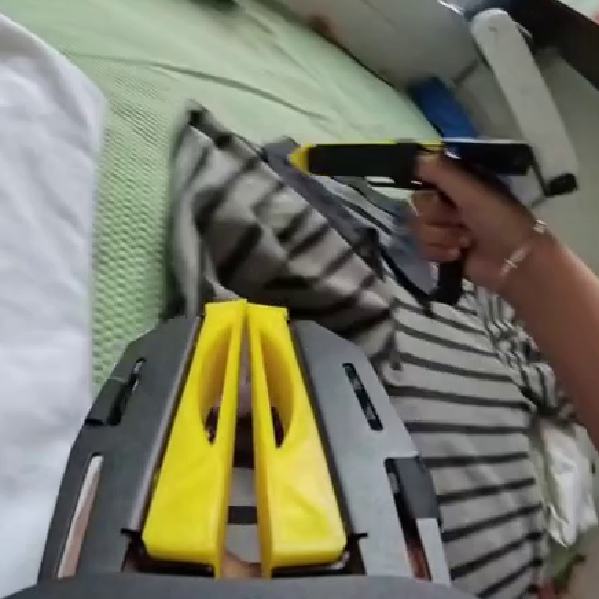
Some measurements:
I'd like the distance from the camera to the spot at pixel 18,338. approximately 13.8 centimeters
Do you think the spot at pixel 124,540 or the spot at pixel 227,54 is closer to the camera? the spot at pixel 124,540
Checking: how far is the spot at pixel 340,36 from my camera right now? approximately 133.4 centimeters
Tell me how far into the scene the spot at pixel 473,344 sits, measured from the camera. approximately 53.3 centimeters
Of the two, the spot at pixel 396,48 and the spot at pixel 40,594, which one is farther back? the spot at pixel 396,48
